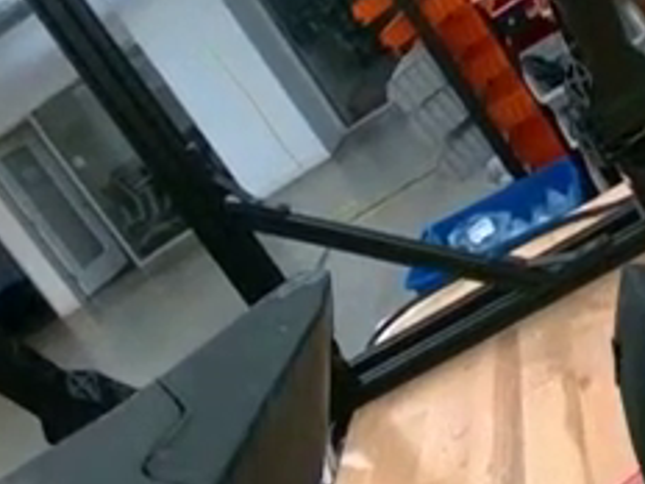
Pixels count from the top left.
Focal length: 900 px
From the camera's viewpoint, is the spot at pixel x=218, y=360 closer in than the spot at pixel x=590, y=229? Format: JSON
Answer:
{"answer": true}
What is the distance between the spot at pixel x=43, y=210 and the spot at pixel x=510, y=340, measured point to point? Measure in metres. Format: JSON
Answer:
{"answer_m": 4.949}
What depth would a depth sensor at the camera report for the spot at pixel x=43, y=210? Measure in metres. Format: JSON
Answer:
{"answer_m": 5.398}
Tell me the distance between the camera and the spot at pixel x=510, y=340. Measure in metres. Format: JSON
Answer:
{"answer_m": 0.799}
Is it the spot at pixel x=624, y=218 or the spot at pixel x=318, y=109 that's closer to the camera? Format: JSON
Answer:
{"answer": "spot at pixel x=624, y=218"}
In this photo, does the spot at pixel x=279, y=140 lie less than 2 meters from the point the shot was taken from? Format: JSON
Answer:
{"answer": false}
